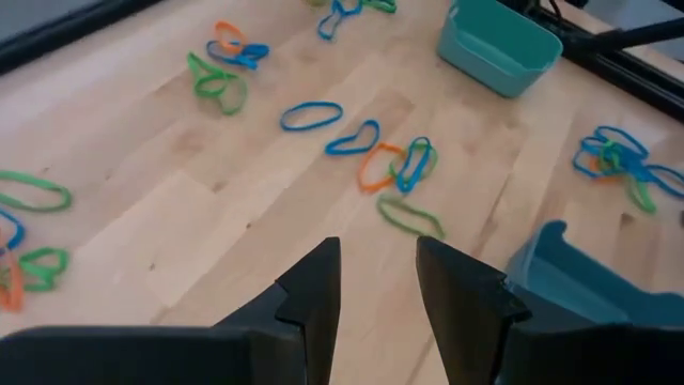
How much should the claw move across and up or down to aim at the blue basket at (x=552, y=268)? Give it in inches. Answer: Right 7.9 inches / down 5.3 inches.
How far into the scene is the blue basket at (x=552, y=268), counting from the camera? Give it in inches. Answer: 13.9 inches.
